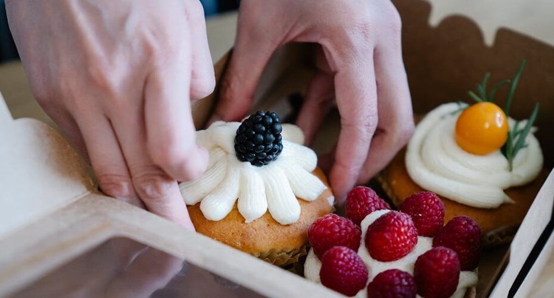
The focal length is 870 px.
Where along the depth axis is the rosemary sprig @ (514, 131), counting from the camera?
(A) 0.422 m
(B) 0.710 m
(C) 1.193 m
A
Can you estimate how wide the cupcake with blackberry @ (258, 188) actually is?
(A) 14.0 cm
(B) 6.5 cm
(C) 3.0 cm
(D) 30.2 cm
B
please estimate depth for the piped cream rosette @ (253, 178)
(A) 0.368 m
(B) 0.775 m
A
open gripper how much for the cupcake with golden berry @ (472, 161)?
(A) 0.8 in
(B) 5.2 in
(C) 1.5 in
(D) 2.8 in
D
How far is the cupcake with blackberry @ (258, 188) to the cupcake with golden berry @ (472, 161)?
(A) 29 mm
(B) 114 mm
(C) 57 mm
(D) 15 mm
B
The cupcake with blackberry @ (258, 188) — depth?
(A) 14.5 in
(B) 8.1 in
A
